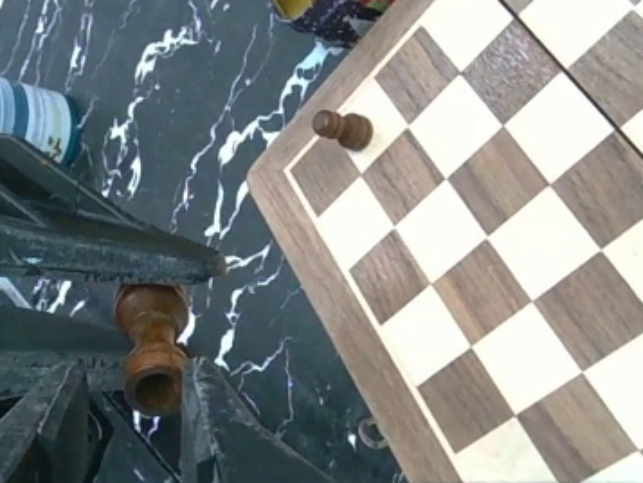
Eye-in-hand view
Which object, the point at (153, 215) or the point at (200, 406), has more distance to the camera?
The point at (153, 215) is deeper.
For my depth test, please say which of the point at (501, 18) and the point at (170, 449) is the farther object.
I think the point at (170, 449).
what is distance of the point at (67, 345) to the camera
It's about 6.5 inches away.
